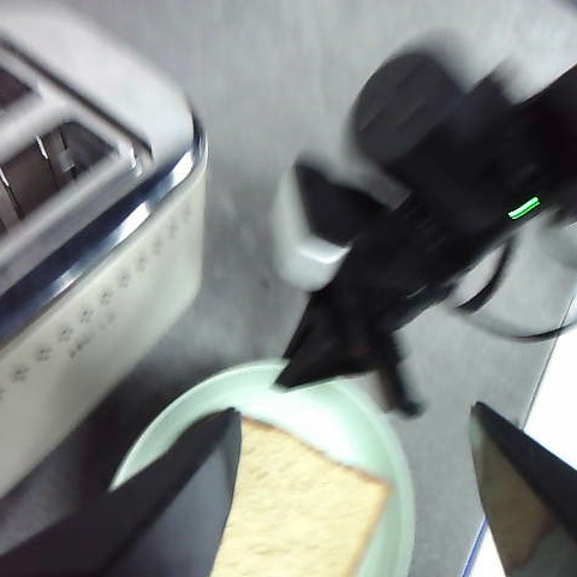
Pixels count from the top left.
**Lining up with the bread — what's the left/right and up/down move for the gripper? Tell me briefly.**
Roughly 3.2 cm left and 17.2 cm down.

**What's the left-right and up-down distance between where the gripper is pointing and the toaster? Reply in plain English.**
Needs 14.9 cm left and 3.9 cm up to point at the toaster.

**how far is the plate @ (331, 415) off the gripper centerline, left or right? Tell me briefly.**
About 1.9 cm left.

**How much more forward travel do the fingers need to be level with the plate? Tell me briefly.**
21.6 cm.

**What advance is still needed to bring the fingertips level with the toaster? Tell me briefly.**
Around 20.5 cm to go.

